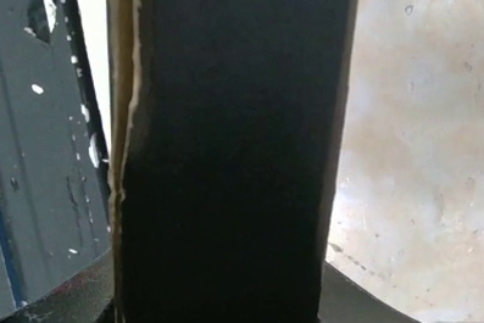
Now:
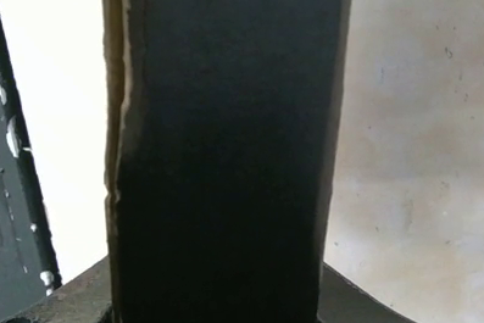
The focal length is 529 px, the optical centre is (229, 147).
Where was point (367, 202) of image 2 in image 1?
[403, 198]
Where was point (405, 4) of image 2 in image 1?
[429, 27]
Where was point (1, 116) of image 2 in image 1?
[85, 132]
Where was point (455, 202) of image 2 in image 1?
[480, 196]
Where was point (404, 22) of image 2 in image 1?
[429, 42]
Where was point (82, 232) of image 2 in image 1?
hidden
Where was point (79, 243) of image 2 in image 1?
hidden
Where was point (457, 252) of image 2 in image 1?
out of view
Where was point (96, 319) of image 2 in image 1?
on the gripper
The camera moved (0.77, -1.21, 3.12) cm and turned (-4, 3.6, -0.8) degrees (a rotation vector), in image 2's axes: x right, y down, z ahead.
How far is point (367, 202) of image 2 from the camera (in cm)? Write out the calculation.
Match in image 1: (403, 198)
Lens distortion: small
Without the rotation = (403, 198) rotated by (4, -3.6, 0.8) degrees = (366, 162)
Parallax in y = 162 - 202 = -40 px
Pixels from centre = 162 - 147 = 15 px
Depth = (focal length * move down - pixels from centre * move ahead) / parallax = (529 * (-1.21) - 15 * 3.12) / (-40) = (-640.09 - 46.8) / (-40) = -686.89 / (-40) = 17.2 cm
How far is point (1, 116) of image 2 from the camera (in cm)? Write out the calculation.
Match in image 1: (85, 132)
Lens distortion: small
Without the rotation = (85, 132) rotated by (4, -3.6, 0.8) degrees = (48, 92)
Parallax in x = 48 - 1 = 47 px
Pixels from centre = 48 - 229 = -181 px
Depth = (focal length * move right - pixels from centre * move ahead) / parallax = (529 * 0.77 - (-181) * 3.12) / 47 = (407.33 - (-564.72)) / 47 = 972.05 / 47 = 20.7 cm
